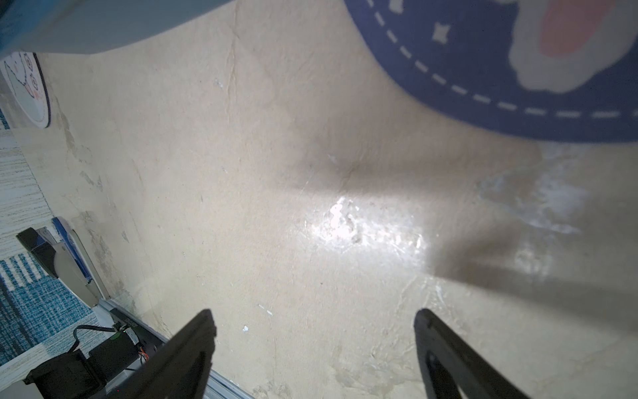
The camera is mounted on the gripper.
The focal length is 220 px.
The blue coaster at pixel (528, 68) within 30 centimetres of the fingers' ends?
Yes.

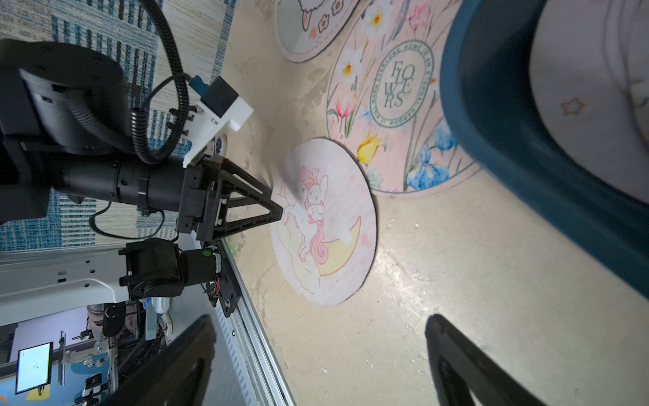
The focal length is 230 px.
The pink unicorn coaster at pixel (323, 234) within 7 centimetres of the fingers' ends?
No.

